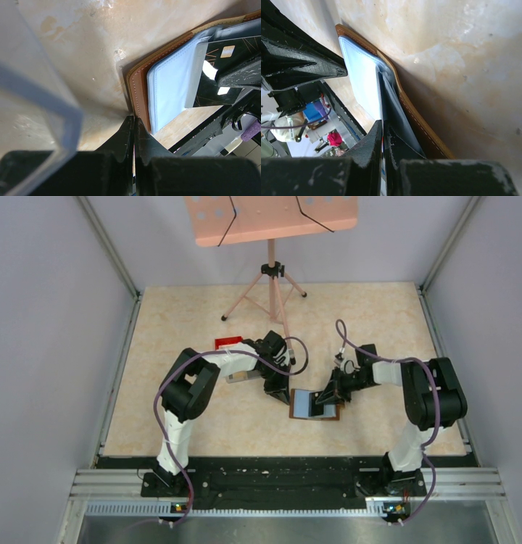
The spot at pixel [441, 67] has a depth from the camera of 8.5 centimetres.
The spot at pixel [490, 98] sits 7.1 centimetres from the camera.
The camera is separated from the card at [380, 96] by 13.5 centimetres.
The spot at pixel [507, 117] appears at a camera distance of 6.9 centimetres.
